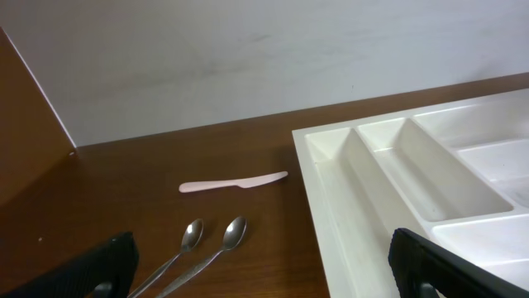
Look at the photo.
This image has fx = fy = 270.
**If you convert top-origin pixel y to y-up coordinates using y' = height - y, which has the smaller y', the spoon at column 235, row 228 or the pale plastic knife at column 250, row 182?**
the spoon

**In pixel coordinates where y counts downward from the top row, which of the spoon at column 235, row 228 or the pale plastic knife at column 250, row 182 has the smaller y value?**
the pale plastic knife

